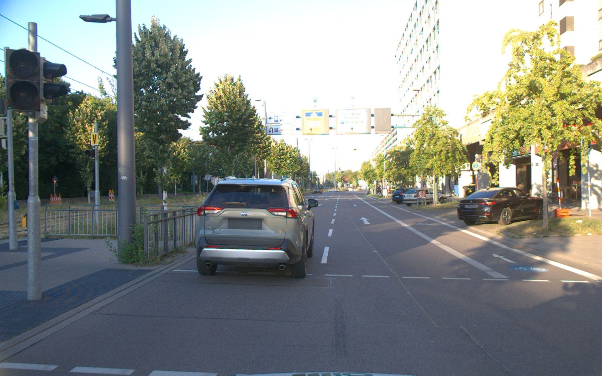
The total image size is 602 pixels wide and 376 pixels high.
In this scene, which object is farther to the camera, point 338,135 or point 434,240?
point 338,135

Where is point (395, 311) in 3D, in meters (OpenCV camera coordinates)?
(1.19, 1.60, 6.70)

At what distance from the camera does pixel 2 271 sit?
31.1ft

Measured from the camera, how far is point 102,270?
31.7 feet

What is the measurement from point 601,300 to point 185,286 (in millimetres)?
6386

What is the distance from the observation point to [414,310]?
682 cm

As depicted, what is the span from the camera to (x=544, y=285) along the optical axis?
872cm

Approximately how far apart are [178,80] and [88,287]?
10006mm

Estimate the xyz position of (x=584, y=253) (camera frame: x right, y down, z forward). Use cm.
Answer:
(682, 161, 1238)

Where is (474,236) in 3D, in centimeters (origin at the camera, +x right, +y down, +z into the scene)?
(587, 170, 1768)

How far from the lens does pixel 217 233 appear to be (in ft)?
24.6

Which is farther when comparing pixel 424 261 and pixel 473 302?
pixel 424 261

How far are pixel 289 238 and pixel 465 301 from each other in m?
2.70

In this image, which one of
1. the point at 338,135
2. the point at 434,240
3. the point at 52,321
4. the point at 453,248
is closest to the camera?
the point at 52,321

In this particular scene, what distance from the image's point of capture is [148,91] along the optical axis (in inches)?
659

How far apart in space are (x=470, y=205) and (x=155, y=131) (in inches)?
493

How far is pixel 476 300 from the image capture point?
24.5 ft

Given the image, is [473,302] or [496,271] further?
[496,271]

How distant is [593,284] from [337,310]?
5.06 m

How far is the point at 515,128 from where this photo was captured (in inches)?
613

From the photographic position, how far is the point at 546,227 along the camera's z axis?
1897 centimetres

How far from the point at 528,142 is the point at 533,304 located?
884 centimetres

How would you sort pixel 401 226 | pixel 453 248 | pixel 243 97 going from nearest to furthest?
pixel 453 248 → pixel 401 226 → pixel 243 97
